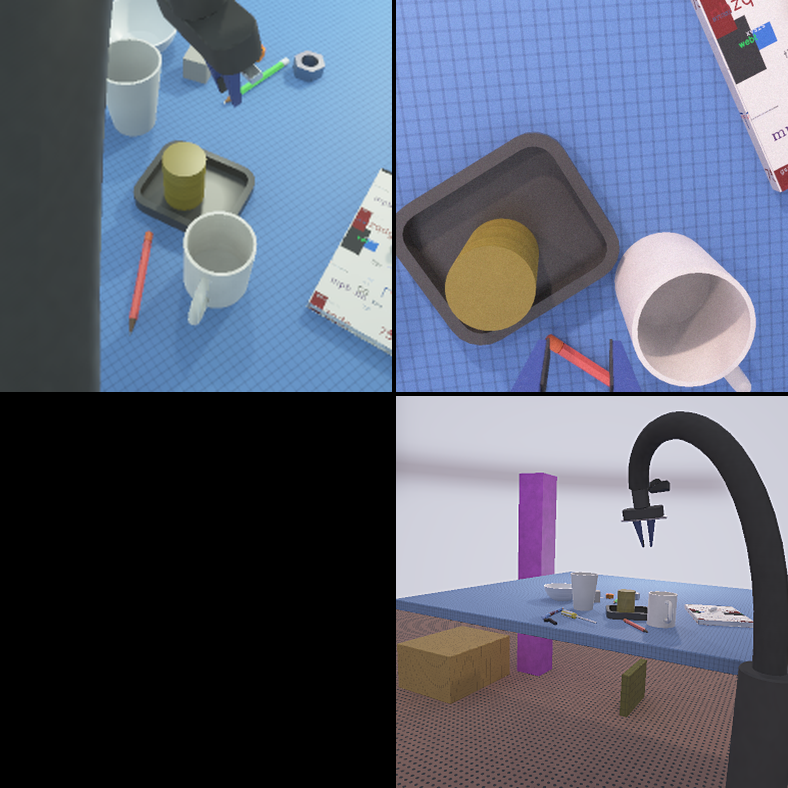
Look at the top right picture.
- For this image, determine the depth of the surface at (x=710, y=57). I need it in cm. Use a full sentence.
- The surface at (x=710, y=57) is at a depth of 32.8 cm.
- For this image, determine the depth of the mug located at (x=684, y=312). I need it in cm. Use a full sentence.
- The mug located at (x=684, y=312) is at a depth of 35.2 cm.
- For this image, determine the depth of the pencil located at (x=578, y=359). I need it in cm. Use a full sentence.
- The pencil located at (x=578, y=359) is at a depth of 34.8 cm.
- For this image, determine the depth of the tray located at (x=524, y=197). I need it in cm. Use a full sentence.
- The tray located at (x=524, y=197) is at a depth of 33.1 cm.
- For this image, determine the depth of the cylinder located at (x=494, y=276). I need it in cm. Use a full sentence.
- The cylinder located at (x=494, y=276) is at a depth of 27.0 cm.
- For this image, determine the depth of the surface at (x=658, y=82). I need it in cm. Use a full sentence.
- The surface at (x=658, y=82) is at a depth of 32.8 cm.
